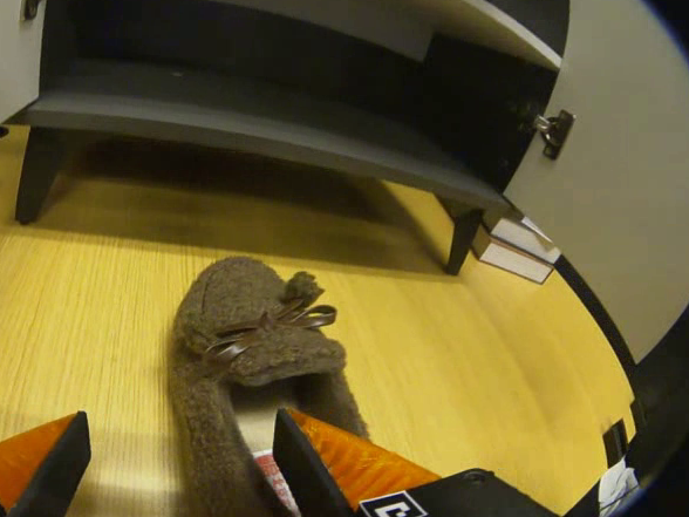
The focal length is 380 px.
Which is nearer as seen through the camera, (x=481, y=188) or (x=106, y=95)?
(x=106, y=95)

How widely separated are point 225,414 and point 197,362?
35 millimetres

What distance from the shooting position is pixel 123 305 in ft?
0.71

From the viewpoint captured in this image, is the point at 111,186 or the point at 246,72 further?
the point at 246,72

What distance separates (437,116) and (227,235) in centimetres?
34.6

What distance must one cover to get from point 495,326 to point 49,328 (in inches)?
17.13

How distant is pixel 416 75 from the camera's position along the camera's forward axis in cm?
51.0

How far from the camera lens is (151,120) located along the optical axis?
202 mm

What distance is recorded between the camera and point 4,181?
9.64 inches

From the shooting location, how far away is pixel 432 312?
1.246 ft

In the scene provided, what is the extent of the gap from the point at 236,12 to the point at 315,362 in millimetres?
461

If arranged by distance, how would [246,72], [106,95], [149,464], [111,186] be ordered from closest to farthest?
[149,464] < [106,95] < [111,186] < [246,72]

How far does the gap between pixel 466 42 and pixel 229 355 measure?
51.9 cm

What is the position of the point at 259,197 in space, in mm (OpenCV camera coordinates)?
(-93, -78, 409)

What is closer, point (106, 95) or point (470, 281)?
point (106, 95)

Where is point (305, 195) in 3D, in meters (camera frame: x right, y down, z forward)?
(-0.047, -0.089, 0.460)

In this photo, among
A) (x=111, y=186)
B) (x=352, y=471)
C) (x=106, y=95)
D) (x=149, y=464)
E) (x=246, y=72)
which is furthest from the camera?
(x=246, y=72)

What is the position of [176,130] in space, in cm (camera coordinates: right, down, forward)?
(-10.4, -9.7, 21.5)

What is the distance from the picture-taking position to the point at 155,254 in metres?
0.27

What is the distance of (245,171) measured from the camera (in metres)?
0.45

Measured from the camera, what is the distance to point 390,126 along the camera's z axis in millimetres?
454

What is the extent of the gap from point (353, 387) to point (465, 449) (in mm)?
118

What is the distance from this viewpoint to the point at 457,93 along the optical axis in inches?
17.42
